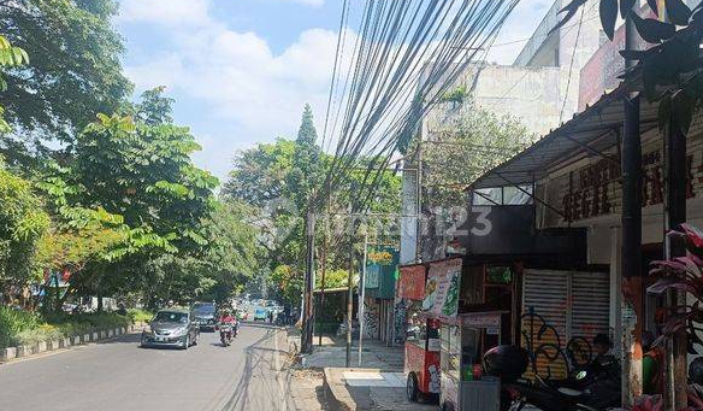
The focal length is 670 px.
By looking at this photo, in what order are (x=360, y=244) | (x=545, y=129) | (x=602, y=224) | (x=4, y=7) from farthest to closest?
(x=360, y=244) > (x=545, y=129) > (x=4, y=7) > (x=602, y=224)

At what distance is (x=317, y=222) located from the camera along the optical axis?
3251cm

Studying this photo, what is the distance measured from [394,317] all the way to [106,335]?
12.2 metres

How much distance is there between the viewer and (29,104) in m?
21.9

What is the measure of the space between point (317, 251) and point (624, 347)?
37.1m

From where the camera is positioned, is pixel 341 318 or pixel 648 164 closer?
pixel 648 164

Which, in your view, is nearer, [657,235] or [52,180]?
[657,235]

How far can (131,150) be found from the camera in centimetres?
2321

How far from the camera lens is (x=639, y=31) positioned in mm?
2376

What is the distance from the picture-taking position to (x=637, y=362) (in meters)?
3.67

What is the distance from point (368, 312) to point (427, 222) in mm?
16254

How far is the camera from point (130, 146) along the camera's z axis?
23.2 metres

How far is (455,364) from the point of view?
9008 millimetres

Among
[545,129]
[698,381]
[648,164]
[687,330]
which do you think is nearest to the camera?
[687,330]

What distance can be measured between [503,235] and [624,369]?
22.1ft

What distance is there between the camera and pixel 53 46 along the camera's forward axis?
20.4 m

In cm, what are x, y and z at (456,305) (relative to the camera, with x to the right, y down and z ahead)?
(141, 134, 890)

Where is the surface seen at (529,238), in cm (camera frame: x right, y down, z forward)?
(277, 51, 1035)

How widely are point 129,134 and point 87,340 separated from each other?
7926mm

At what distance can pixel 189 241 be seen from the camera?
2477 cm

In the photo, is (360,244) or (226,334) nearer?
(226,334)

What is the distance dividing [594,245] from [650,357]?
3813mm

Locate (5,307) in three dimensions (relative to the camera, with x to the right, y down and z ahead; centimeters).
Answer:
(-980, 291, 1933)
